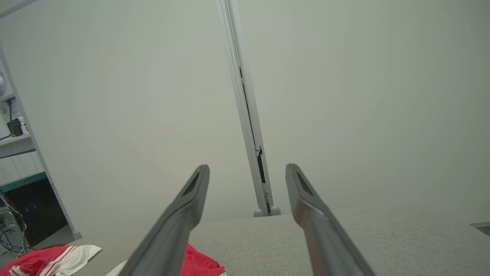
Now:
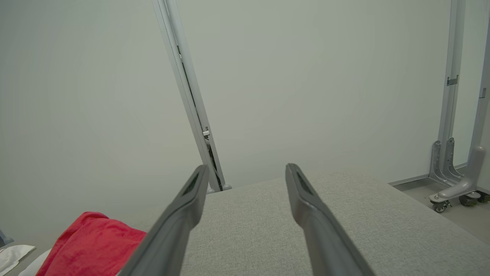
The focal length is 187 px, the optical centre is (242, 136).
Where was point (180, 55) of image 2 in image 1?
[241, 76]
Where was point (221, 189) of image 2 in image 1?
[269, 210]
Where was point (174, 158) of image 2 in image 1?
[226, 174]
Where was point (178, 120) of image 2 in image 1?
[234, 137]
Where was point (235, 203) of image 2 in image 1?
[294, 236]
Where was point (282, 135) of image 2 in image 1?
[341, 161]
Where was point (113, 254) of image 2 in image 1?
out of view
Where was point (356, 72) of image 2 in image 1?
[436, 95]
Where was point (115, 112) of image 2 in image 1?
[179, 127]
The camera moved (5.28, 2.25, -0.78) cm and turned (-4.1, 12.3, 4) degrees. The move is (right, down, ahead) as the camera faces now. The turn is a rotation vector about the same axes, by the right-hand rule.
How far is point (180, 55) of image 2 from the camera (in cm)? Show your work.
Match in image 1: (241, 76)
Lens distortion: small
Corrected for the turn = (241, 76) rotated by (4.1, -12.3, -4) degrees = (195, 61)
Disparity in x = 195 − 180 = 15 px
Pixels from centre = 195 − 242 = -47 px
Depth = (focal length × move right − pixels from centre × move ahead) ÷ disparity = (187 × 5.28 − (-47) × (-0.78)) ÷ 15 = (987.36 − 36.66) ÷ 15 = 950.7 ÷ 15 = 63.4 cm
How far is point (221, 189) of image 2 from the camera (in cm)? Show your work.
Match in image 1: (269, 210)
Lens distortion: small
Corrected for the turn = (269, 210) rotated by (4.1, -12.3, -4) degrees = (233, 194)
Disparity in x = 233 − 221 = 12 px
Pixels from centre = 233 − 242 = -9 px
Depth = (focal length × move right − pixels from centre × move ahead) ÷ disparity = (187 × 5.28 − (-9) × (-0.78)) ÷ 12 = (987.36 − 7.02) ÷ 12 = 980.34 ÷ 12 = 81.7 cm
